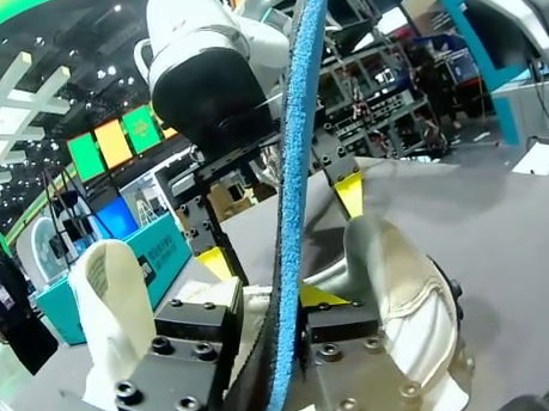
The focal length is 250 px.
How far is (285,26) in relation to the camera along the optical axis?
55.2 cm

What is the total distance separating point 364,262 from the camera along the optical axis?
101mm

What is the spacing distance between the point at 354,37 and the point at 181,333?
9.661 feet

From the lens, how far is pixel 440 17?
296.6 centimetres

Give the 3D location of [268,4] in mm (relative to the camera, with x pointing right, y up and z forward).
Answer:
(-16, 474, 460)

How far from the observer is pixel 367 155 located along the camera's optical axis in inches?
93.98

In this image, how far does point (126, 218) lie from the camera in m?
5.68

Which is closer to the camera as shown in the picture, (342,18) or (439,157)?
(342,18)

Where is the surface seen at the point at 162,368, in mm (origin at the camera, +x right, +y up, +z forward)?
(-33, -48, 58)

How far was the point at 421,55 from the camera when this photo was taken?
2.97m

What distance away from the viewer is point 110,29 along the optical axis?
11.234 ft

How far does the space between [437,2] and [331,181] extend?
5355 millimetres

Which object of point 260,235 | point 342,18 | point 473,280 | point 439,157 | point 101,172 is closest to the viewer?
point 473,280

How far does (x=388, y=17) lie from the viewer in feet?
12.62

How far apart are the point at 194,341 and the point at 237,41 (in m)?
0.24

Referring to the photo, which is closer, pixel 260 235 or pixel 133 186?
pixel 260 235

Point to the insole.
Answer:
[292,202]

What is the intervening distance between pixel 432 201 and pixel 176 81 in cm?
33.5
